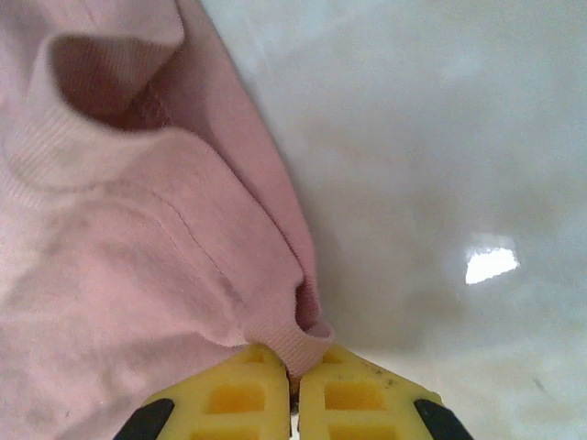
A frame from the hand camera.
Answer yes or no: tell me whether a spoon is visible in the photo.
no
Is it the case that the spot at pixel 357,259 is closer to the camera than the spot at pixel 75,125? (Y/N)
N
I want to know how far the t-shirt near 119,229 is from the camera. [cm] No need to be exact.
10 centimetres
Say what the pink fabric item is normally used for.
wearing as clothing
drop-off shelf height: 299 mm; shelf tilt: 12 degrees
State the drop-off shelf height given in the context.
299 mm
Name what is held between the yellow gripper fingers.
the edge of the pink fabric
